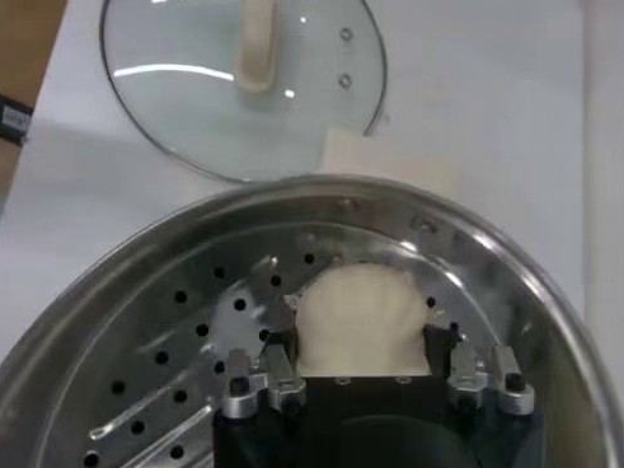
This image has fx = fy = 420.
Of the perforated tray at (164,370) and the spot at pixel (573,207), the one with the larger depth is the spot at pixel (573,207).
The distance from the camera to the spot at pixel (205,118) comes out to 0.418m.
Measured from the camera, the spot at pixel (496,213) is 0.459m away.
The spot at pixel (314,267) lies at roughly 0.260m from the camera.
Relative to the camera, the spot at pixel (286,240) sits at a depth of 0.254m.
The spot at pixel (333,440) sits 0.131m from the camera.
The real-world distance between the spot at pixel (333,440) and the spot at pixel (286,240) is approximately 0.140m.
